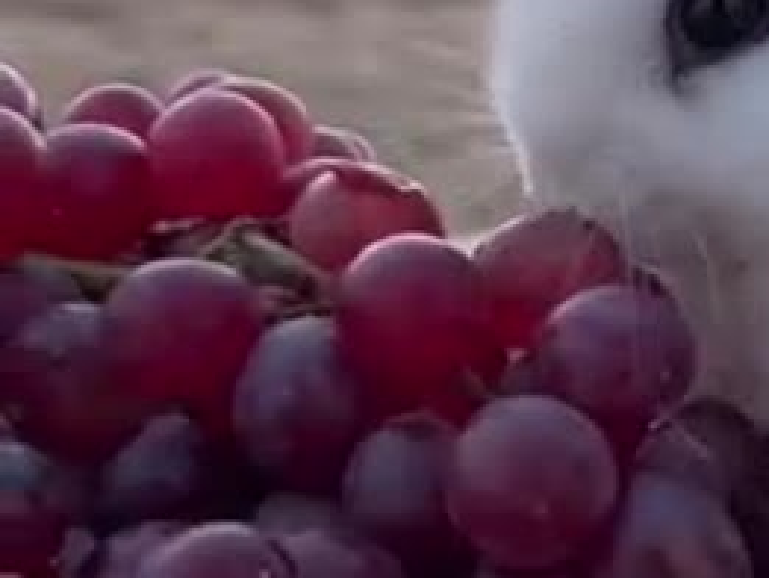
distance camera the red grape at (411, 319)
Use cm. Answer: Around 66.9cm.
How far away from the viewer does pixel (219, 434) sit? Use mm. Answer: Its depth is about 679mm.
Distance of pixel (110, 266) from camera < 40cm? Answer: no
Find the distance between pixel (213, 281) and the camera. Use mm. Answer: 678mm.
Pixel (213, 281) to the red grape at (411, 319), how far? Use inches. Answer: The distance is about 1.1in.
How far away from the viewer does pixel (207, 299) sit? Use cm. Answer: About 67.6cm.
